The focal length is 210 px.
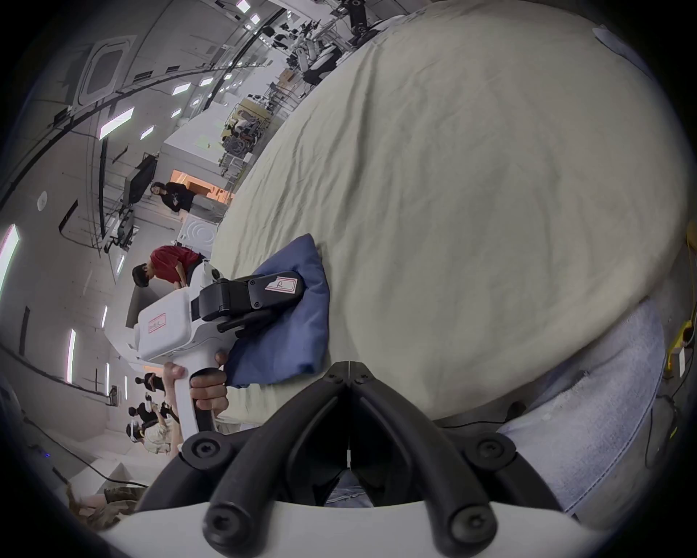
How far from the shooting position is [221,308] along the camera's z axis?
0.542 feet

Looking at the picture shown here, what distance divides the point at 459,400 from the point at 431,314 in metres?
0.06

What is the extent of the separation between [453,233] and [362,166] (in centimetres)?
15.5

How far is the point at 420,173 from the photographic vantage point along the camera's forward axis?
0.17 metres

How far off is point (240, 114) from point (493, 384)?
25.016ft

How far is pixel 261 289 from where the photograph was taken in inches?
7.67

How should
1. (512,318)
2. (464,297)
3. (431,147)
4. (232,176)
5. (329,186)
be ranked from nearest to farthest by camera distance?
1. (512,318)
2. (464,297)
3. (431,147)
4. (329,186)
5. (232,176)

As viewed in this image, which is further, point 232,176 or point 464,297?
point 232,176

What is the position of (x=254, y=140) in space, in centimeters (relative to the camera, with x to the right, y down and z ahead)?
(-295.7, -439.3, 512.6)

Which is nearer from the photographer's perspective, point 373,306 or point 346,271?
point 373,306

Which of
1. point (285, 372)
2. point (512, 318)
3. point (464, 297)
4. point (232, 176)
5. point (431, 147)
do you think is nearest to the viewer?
point (512, 318)

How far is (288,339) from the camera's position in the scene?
20.2cm

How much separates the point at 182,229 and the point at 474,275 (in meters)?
3.31

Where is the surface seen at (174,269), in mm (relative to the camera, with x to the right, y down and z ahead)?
(-1821, -112, 1657)

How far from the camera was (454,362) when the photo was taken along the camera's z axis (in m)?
0.11

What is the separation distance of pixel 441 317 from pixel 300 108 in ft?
3.11

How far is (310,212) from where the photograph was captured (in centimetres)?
28.6

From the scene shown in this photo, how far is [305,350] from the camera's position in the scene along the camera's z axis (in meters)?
0.18

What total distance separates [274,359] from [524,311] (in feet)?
0.75

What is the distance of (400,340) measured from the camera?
143 millimetres

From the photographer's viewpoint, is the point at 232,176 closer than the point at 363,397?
No

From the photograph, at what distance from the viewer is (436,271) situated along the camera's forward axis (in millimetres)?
138

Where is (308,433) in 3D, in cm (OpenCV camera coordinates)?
(-1.4, 5.5, 6.0)
